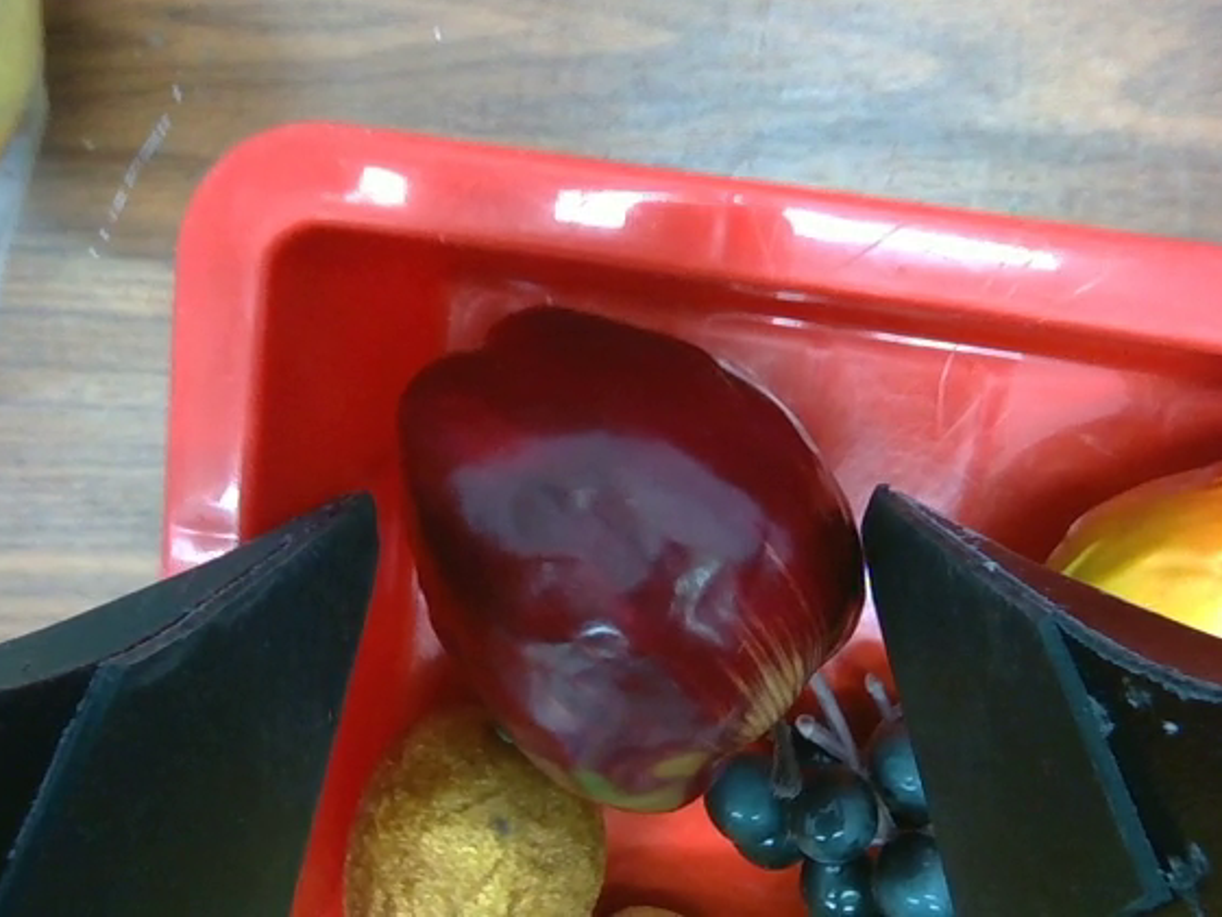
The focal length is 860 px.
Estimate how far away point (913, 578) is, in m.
0.124
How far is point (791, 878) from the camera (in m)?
0.209
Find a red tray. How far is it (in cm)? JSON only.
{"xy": [565, 199], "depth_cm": 11.5}
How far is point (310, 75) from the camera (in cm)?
19.1
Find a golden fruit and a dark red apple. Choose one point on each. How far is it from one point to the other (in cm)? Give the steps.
Golden fruit: at (478, 830), depth ≈ 16.6 cm
Dark red apple: at (628, 547), depth ≈ 12.2 cm
Offset across the image ≈ 6.9 cm
Depth offset = 16.6 − 12.2 = 4.4 cm
Straight-line distance = √(offset across the image² + depth offset²) = √(6.9² + 4.4²) = 8.2 cm
